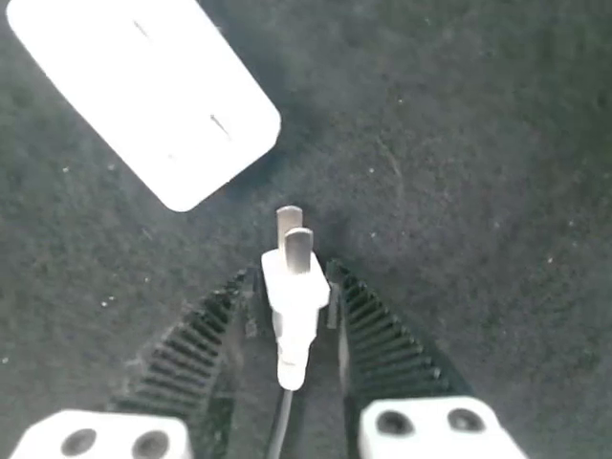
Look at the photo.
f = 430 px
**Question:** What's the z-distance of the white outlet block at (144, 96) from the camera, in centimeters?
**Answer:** Around 8.7 cm.

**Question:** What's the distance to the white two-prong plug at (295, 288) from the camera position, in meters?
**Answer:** 0.113 m, roughly.

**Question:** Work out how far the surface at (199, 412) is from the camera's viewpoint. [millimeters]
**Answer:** 81 mm, roughly.

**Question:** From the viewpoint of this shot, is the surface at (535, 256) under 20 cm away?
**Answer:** Yes.

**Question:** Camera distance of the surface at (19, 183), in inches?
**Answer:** The surface at (19, 183) sits about 4.3 in away.

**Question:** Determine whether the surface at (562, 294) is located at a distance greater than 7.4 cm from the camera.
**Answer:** Yes.

